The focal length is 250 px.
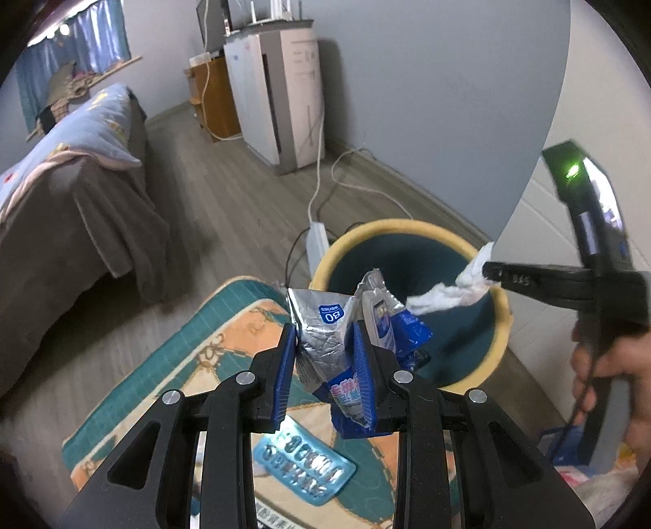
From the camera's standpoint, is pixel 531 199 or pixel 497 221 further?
pixel 497 221

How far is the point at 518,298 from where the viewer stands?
1.313 ft

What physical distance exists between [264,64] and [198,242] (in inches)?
24.35

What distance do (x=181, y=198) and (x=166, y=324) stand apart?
1.920 ft

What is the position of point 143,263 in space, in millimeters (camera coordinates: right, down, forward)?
(-492, -13, 546)

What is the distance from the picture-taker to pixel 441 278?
0.384 m

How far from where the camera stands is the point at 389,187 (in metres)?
0.809

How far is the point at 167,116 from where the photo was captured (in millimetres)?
1970

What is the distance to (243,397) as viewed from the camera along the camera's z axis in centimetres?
6.9

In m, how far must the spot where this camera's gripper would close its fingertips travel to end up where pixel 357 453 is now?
0.173

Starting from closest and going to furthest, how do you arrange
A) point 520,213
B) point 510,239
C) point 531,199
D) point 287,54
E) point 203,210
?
point 531,199 → point 520,213 → point 510,239 → point 287,54 → point 203,210

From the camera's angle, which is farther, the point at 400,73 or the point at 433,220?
the point at 433,220

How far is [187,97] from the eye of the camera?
2.049 meters

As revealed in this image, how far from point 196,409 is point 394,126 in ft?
2.663

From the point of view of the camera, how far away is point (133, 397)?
231 millimetres

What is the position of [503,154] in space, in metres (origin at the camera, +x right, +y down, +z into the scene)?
(0.404, -0.262, 0.423)

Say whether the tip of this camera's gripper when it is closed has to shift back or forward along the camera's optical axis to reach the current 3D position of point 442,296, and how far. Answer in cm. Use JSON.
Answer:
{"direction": "forward", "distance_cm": 13.8}

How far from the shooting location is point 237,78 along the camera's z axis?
723mm

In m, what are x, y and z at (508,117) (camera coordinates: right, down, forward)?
(0.391, -0.324, 0.355)

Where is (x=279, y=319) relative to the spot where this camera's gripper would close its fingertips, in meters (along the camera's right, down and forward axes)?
(-0.059, 0.030, 0.181)

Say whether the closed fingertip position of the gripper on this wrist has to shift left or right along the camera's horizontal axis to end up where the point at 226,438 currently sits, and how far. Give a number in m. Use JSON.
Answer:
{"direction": "left", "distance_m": 0.025}

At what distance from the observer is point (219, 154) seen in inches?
43.82

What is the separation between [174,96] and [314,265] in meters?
2.899

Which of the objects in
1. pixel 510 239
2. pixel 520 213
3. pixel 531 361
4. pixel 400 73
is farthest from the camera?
pixel 400 73

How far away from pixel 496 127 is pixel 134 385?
2.676ft

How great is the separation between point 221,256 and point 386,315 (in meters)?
0.636

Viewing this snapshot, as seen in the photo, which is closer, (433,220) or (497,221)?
(497,221)
